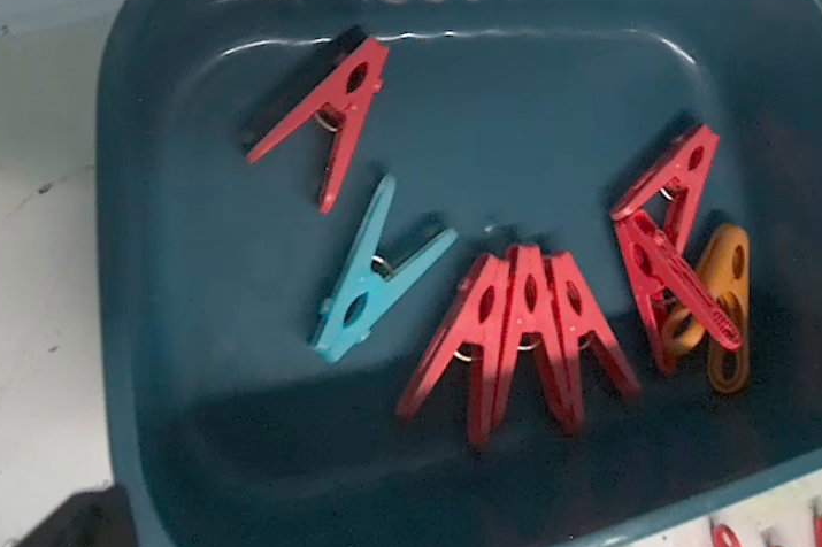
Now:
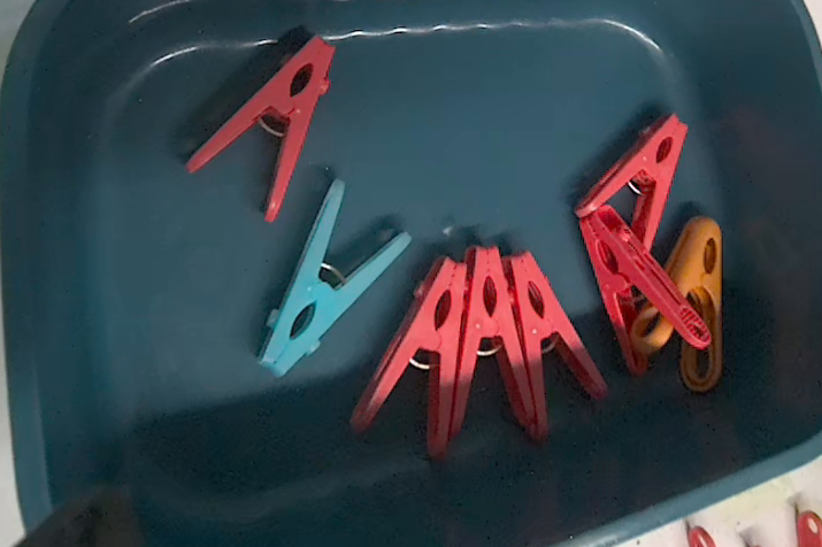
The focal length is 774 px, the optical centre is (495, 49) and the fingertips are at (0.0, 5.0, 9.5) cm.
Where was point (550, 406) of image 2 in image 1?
[585, 402]
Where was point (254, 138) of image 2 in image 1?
[310, 132]
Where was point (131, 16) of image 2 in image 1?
[202, 11]
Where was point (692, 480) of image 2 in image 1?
[716, 479]
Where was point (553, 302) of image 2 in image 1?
[590, 301]
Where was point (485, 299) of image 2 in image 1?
[526, 296]
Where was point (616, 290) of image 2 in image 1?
[649, 292]
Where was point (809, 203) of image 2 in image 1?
out of view
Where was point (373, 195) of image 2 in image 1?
[420, 192]
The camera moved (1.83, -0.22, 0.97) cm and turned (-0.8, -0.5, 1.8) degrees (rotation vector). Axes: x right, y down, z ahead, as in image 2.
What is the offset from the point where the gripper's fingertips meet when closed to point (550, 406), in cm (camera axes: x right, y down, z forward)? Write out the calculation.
Match in image 1: (585, 402)
Lens distortion: small
Without the rotation = (585, 402) rotated by (0.8, 0.5, -1.8) degrees = (602, 386)
Shift in x = 602 - 550 = 52 px
Pixels from centre = 602 - 495 = 107 px
Depth = (focal length · move right - pixels from centre · move ahead) / shift = (774 · 1.83 - 107 · 0.97) / 52 = (1416.42 - 103.79) / 52 = 1312.63 / 52 = 25.2 cm
Right of the camera ≈ 1.8 cm
Down from the camera ≈ 10.8 cm
From the fingertips = (right, down, depth) - fingertips = (1.8, 10.8, 25.2) - (0.0, 5.0, 9.5) = (1.8, 5.8, 15.7) cm
Would the fingertips close on that exact spot? no
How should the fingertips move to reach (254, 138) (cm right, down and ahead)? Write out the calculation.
Match in image 1: (310, 132)
Lens distortion: small
Without the rotation = (310, 132) rotated by (0.8, 0.5, -1.8) degrees = (320, 127)
Shift in x = 320 - 254 = 66 px
Pixels from centre = 320 - 495 = -175 px
Depth = (focal length · move right - pixels from centre · move ahead) / shift = (774 · 1.83 - (-175) · 0.97) / 66 = (1416.42 - (-169.75)) / 66 = 1586.17 / 66 = 24.0 cm
Right of the camera ≈ -7.5 cm
Down from the camera ≈ 2.6 cm
From the fingertips = (right, down, depth) - fingertips = (-7.5, 2.6, 24.0) - (0.0, 5.0, 9.5) = (-7.5, -2.4, 14.5) cm
Would the fingertips close on that exact spot? no
